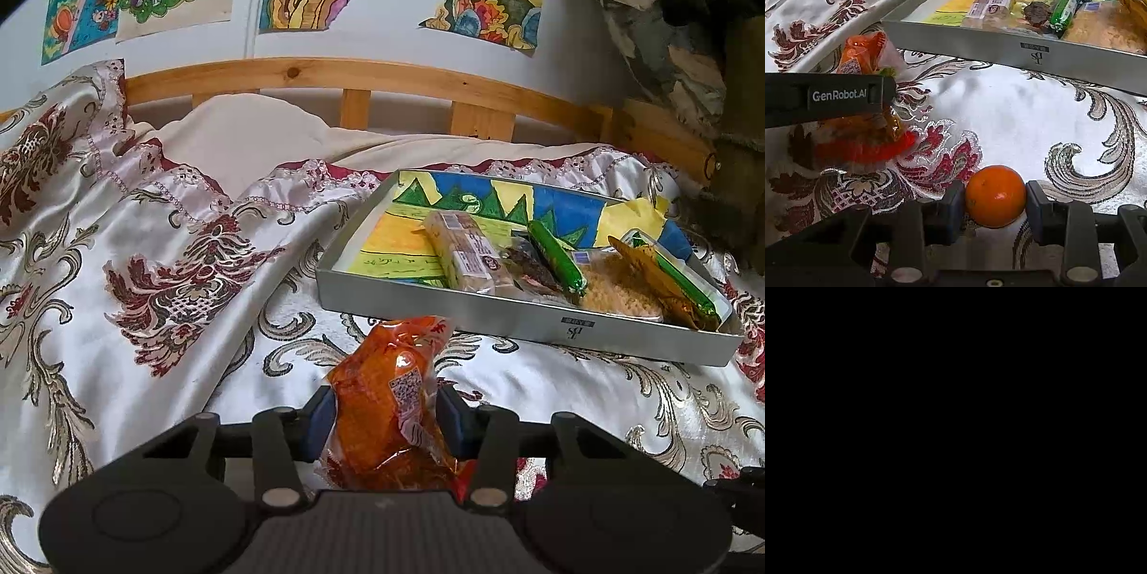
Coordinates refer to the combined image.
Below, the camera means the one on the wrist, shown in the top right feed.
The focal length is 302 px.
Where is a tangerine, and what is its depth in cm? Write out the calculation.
Position in the image: (996, 196)
Edges: (995, 165), (995, 228)
Span in pixels = 228 − 165 = 63 px
Real span ≈ 2.9 cm
Distance from the camera = focal length × real span ÷ span in pixels = 302 × 2.9 ÷ 63 = 13.9 cm
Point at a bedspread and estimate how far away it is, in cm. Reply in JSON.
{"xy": [1111, 160], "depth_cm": 17.6}
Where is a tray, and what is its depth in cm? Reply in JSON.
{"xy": [1071, 65], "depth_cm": 22.0}
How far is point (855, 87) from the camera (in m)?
0.122
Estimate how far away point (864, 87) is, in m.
0.128
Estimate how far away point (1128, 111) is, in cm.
19.6
